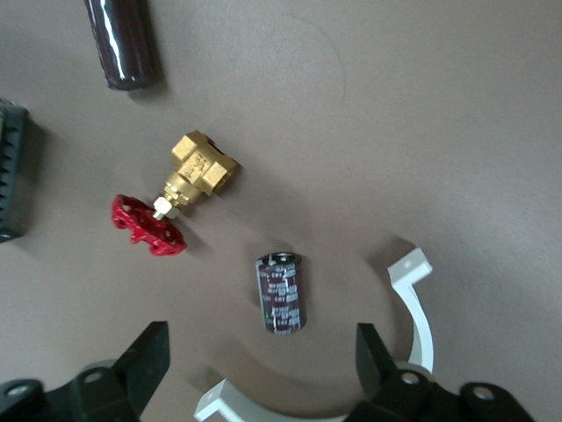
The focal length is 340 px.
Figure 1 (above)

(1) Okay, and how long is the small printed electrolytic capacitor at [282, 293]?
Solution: 5.3 centimetres
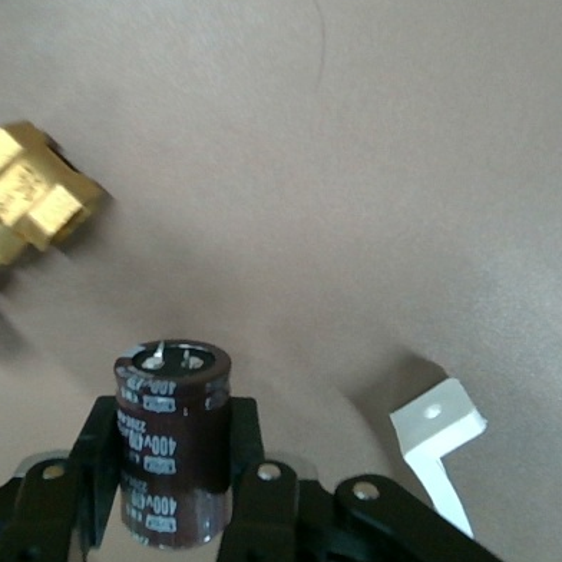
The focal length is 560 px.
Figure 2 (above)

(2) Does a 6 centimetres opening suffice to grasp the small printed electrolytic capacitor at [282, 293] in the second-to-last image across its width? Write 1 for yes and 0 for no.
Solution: 1
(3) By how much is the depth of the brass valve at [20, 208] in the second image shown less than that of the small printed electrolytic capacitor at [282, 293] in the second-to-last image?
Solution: 4.9 centimetres
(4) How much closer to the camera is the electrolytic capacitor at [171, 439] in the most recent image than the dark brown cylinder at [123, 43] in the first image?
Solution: 6.3 centimetres
